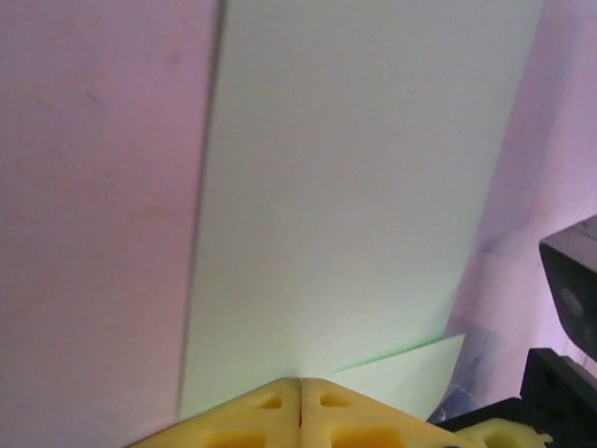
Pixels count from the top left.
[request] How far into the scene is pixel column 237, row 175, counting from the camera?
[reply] 2.6 inches or so.
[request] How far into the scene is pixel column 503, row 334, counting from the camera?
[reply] 8.5 inches or so.
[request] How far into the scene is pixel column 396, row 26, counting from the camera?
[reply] 3.4 inches or so.
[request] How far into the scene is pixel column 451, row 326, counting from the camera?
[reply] 6.1 inches or so.
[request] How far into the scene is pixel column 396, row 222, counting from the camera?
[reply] 4.2 inches or so.
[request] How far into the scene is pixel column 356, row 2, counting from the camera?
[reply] 3.0 inches or so.
